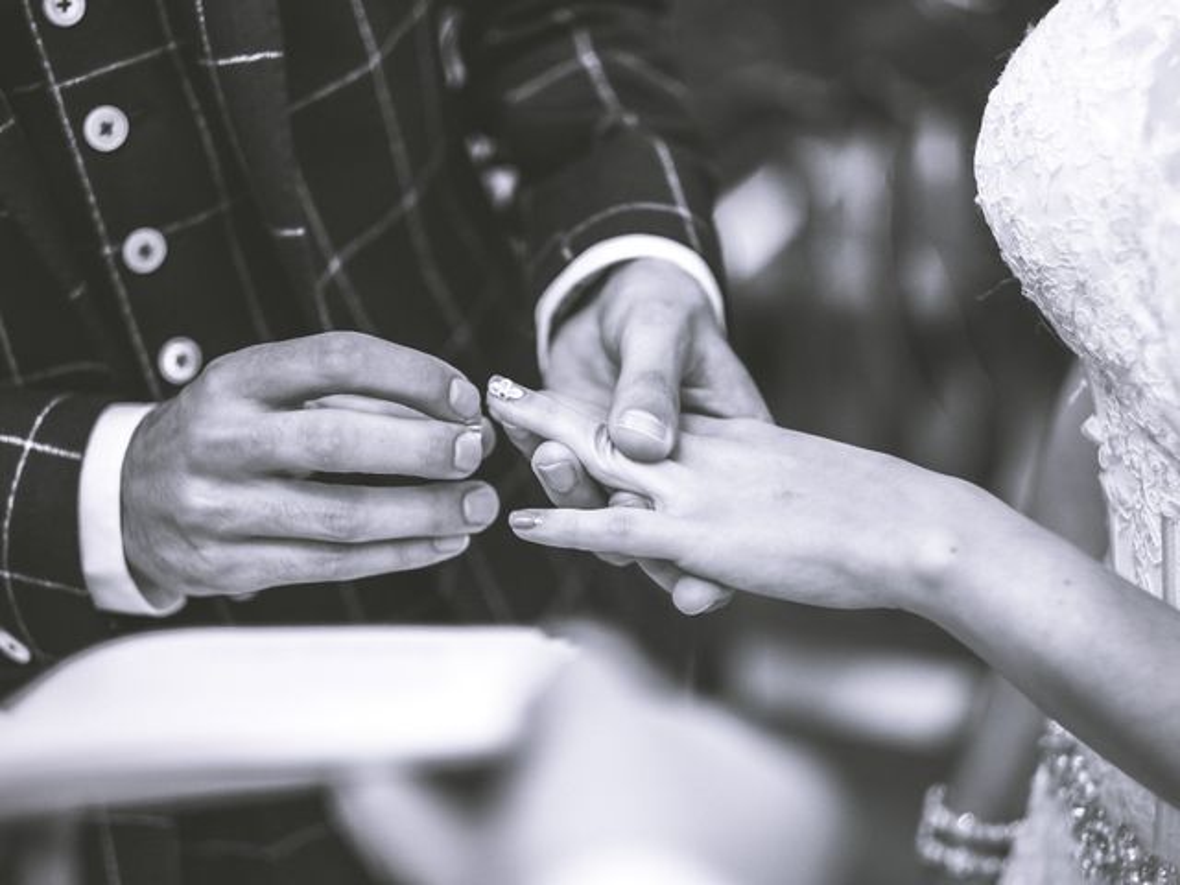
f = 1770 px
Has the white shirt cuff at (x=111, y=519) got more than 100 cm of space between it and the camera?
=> No
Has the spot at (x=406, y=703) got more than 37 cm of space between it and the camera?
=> Yes
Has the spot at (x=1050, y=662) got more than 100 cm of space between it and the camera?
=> No
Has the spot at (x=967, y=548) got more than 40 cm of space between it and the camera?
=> Yes
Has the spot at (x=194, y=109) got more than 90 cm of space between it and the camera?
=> No
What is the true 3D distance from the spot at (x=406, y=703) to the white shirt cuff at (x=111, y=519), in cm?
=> Around 23.1 cm.
